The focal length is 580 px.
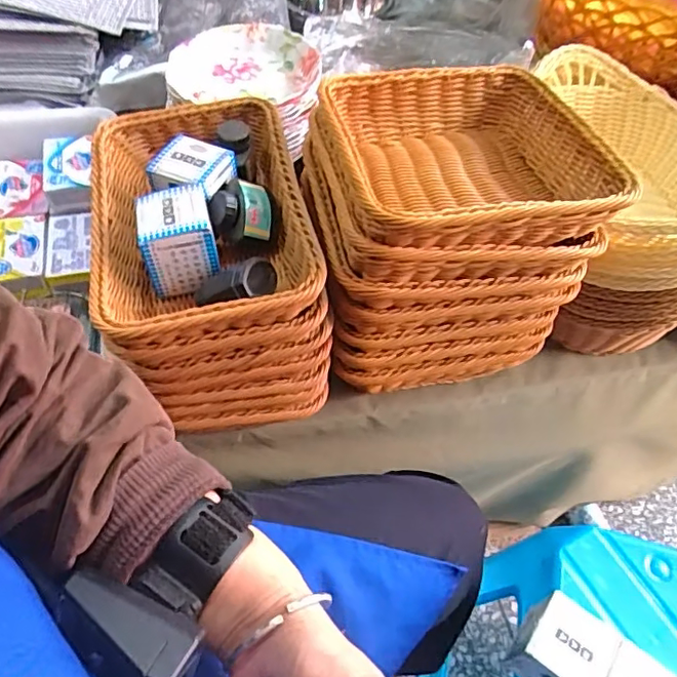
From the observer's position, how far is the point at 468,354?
23.47 inches

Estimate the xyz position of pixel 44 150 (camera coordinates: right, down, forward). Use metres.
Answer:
(-0.356, -0.228, 0.700)

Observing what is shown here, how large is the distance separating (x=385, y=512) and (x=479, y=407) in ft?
0.766

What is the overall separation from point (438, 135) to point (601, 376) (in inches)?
13.68

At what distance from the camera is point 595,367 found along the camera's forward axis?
2.311ft

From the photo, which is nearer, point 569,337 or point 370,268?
point 370,268

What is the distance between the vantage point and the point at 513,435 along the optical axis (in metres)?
0.698

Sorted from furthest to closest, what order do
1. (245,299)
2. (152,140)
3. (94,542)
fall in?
(152,140) → (245,299) → (94,542)

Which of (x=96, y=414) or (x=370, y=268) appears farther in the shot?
(x=370, y=268)

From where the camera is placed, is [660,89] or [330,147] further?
[660,89]

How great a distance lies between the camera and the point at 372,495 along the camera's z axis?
50.0 cm

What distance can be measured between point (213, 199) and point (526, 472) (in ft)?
1.720

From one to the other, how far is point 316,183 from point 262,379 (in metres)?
0.194

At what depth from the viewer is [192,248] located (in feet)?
1.536

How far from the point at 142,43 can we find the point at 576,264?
2.157ft

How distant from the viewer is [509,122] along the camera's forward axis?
622 millimetres

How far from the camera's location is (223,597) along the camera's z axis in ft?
0.925

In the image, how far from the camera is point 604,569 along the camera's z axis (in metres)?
0.529

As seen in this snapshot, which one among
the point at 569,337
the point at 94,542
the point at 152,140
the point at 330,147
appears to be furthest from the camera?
the point at 569,337

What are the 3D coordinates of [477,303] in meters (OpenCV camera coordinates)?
(0.125, -0.032, 0.522)

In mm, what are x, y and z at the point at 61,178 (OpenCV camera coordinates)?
(-320, -184, 668)

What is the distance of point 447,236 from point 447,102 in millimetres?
236

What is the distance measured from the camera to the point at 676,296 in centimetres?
57.7
